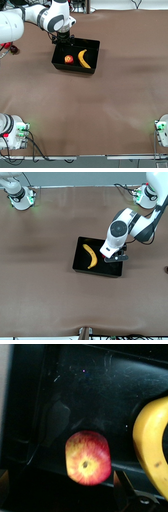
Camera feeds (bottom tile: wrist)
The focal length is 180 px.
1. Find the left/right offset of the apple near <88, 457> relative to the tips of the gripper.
right: 1.2 in
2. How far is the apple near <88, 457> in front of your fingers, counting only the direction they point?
2.8 in
